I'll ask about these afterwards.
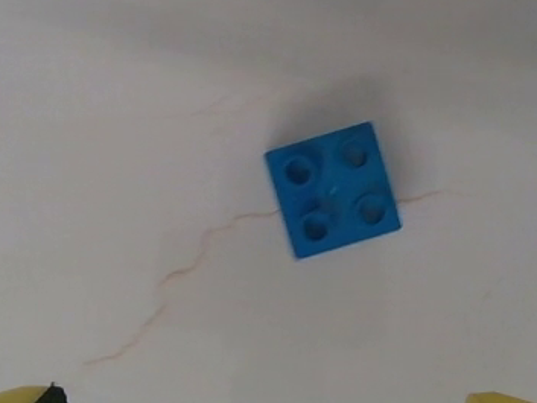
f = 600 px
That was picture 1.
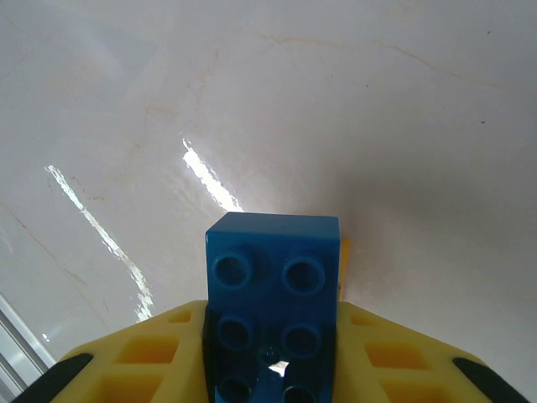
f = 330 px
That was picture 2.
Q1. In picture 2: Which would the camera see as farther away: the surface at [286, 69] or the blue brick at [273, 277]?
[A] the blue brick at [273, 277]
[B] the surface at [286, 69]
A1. B

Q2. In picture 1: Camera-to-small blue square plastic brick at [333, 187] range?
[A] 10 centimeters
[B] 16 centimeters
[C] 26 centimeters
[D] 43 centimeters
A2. B

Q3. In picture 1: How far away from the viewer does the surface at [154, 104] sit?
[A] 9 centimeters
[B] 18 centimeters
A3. B

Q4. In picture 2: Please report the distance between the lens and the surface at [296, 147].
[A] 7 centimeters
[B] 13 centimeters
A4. B

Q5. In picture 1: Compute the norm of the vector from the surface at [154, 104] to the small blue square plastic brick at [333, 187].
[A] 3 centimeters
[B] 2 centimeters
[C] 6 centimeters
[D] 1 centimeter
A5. C

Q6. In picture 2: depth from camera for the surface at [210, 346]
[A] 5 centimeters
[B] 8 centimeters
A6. B

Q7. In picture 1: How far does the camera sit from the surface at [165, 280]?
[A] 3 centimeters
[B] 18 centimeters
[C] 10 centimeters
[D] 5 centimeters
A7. B

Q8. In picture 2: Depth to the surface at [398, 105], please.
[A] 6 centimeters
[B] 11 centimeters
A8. B

